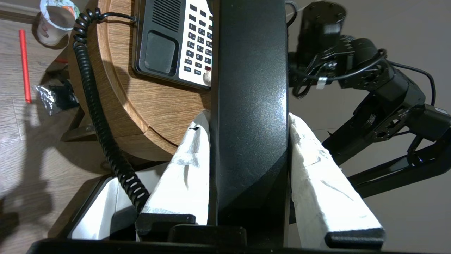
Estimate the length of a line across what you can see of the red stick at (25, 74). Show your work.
True size ≈ 23.9 cm
Edge pixels: (22, 29), (28, 103)
Size in the image = √((28 − 22)² + (103 − 29)²) = 74 px
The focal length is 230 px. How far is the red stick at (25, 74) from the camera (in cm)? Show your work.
Depth = focal length × true size ÷ size in the image = 230 × 23.9 ÷ 74 = 74.3 cm
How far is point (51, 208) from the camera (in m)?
0.734
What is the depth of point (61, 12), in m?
0.639
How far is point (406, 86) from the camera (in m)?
0.367
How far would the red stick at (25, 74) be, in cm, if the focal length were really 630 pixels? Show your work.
Depth = focal length × true size ÷ size in the image = 630 × 23.9 ÷ 74 = 203.5 cm
